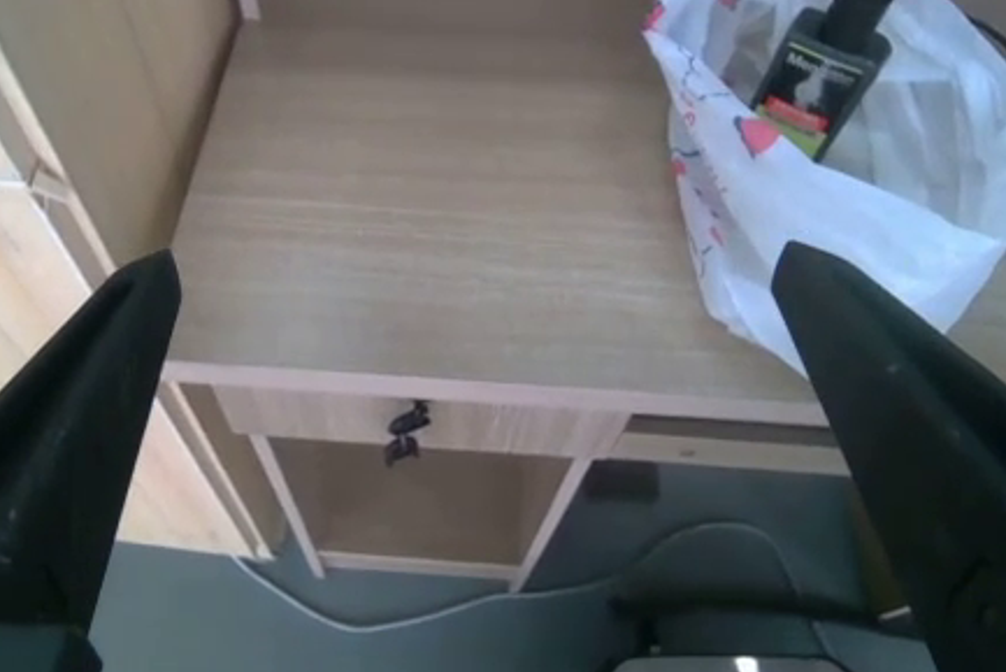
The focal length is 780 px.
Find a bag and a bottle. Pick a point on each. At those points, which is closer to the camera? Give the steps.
Bag: pixel (946, 108), depth: about 53.3 cm
Bottle: pixel (832, 52), depth: about 48.1 cm
Depths: 48.1 < 53.3
Answer: bottle
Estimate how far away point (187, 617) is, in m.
1.053
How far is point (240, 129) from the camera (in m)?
0.574
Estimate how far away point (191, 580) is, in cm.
107.9
